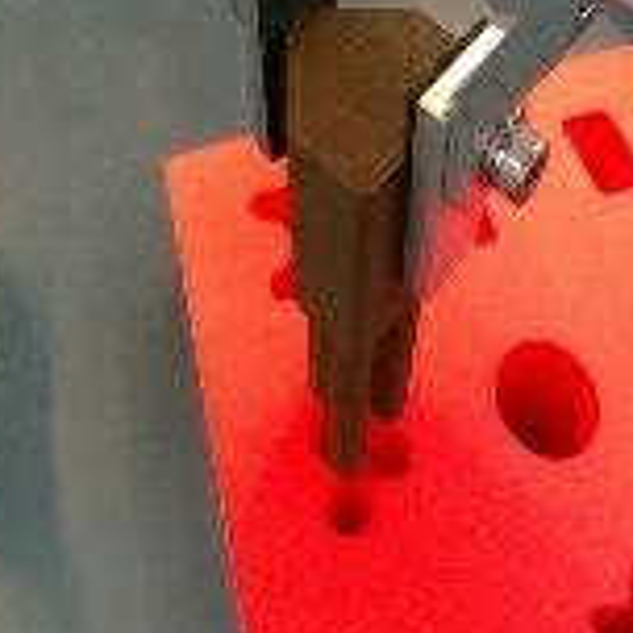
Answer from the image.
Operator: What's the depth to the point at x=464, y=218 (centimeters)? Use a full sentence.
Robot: The range from the camera to the point at x=464, y=218 is 13.3 cm.
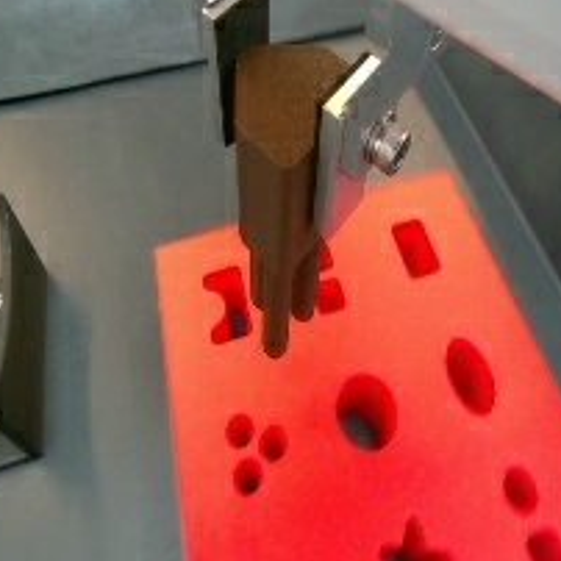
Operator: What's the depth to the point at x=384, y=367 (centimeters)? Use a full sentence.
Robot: The range from the camera to the point at x=384, y=367 is 27.1 cm.
